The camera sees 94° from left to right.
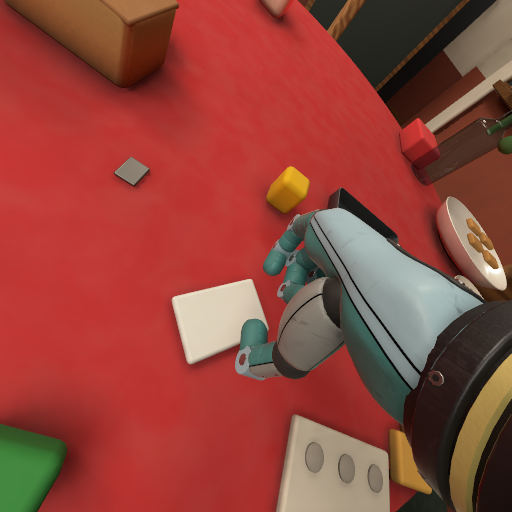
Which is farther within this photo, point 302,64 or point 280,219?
point 302,64

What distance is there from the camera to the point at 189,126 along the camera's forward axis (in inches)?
12.14

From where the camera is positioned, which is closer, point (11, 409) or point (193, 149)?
point (11, 409)

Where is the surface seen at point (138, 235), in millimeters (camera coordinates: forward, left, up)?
(220, 110, 19)

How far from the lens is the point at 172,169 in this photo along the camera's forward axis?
268 millimetres

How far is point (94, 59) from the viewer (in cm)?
25.2

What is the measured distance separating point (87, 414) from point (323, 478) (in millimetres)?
208

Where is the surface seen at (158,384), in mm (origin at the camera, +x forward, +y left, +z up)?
(185, 76, -101)

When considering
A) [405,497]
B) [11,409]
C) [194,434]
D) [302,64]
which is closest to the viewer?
[11,409]

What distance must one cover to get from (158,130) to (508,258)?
7.966ft

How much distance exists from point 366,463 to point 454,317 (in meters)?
0.277

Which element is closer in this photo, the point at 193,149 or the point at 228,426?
the point at 228,426

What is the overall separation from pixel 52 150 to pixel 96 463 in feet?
0.807

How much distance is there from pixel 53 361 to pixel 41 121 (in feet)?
0.681

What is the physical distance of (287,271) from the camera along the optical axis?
180mm

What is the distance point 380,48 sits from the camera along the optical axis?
9.019 feet

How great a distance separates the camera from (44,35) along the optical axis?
0.809ft

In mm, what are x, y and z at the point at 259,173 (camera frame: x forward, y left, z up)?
(348, -5, 122)

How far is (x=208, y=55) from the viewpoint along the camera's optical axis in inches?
15.49

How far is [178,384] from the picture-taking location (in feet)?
0.630

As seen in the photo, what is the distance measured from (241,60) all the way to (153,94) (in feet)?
0.806

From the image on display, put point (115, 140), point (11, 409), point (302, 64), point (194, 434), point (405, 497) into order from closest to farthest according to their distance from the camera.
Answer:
point (11, 409), point (194, 434), point (115, 140), point (405, 497), point (302, 64)

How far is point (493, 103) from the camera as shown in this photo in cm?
256.5
